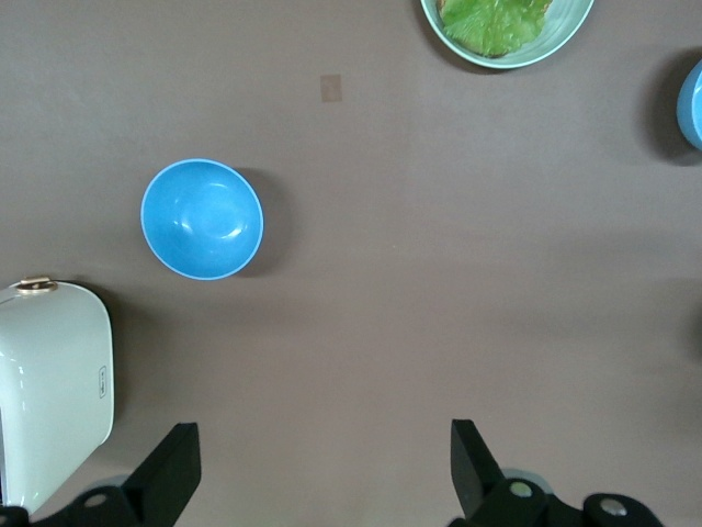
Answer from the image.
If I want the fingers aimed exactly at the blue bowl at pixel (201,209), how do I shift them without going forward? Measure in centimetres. 17 cm left; 10 cm up.
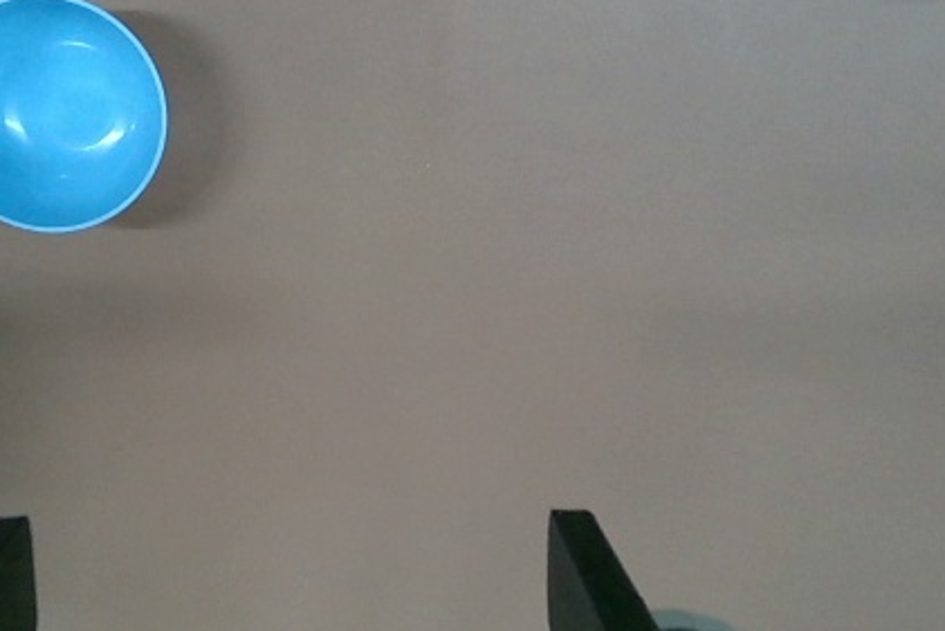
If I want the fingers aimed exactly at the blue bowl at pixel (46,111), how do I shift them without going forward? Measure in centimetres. 18 cm left; 8 cm up.
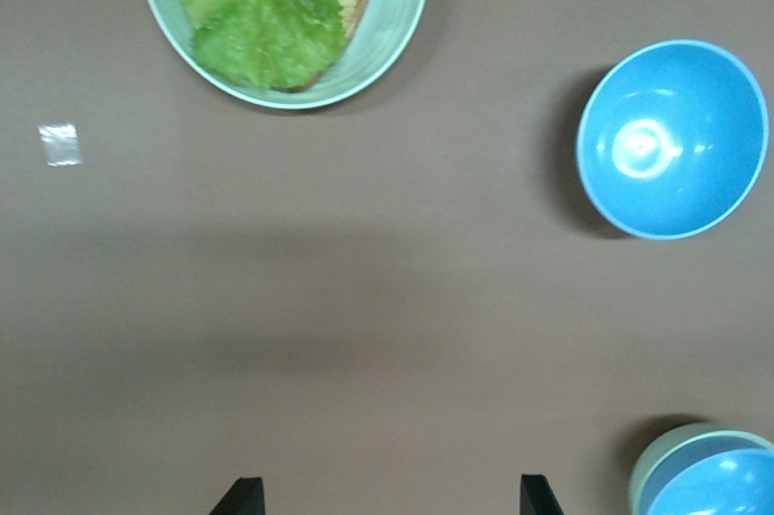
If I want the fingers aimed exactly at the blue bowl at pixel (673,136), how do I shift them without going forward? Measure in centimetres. 20 cm right; 17 cm up.
